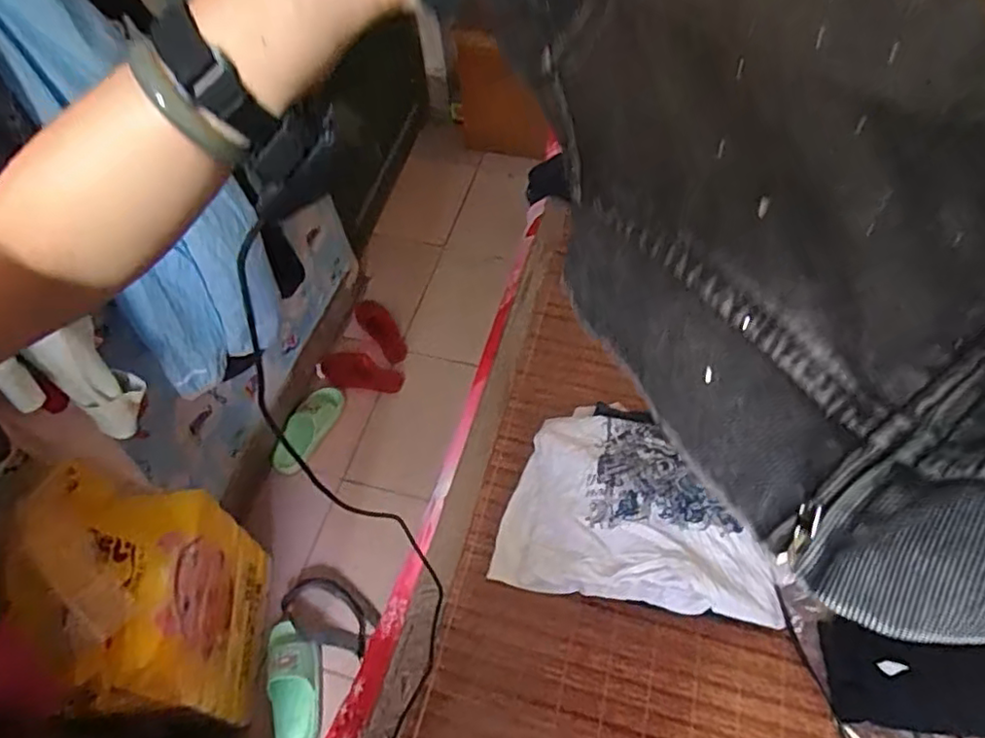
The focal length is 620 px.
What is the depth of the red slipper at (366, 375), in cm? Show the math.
Opposite edges: (318, 368), (404, 375)
Real size across the line of sight ≈ 23.1 cm
Size in the image = sqrt((404 - 318)^2 + (375 - 368)^2) = 86 px
Distance = focal length * real size / size in the image = 620 * 23.1 / 86 = 166.5 cm
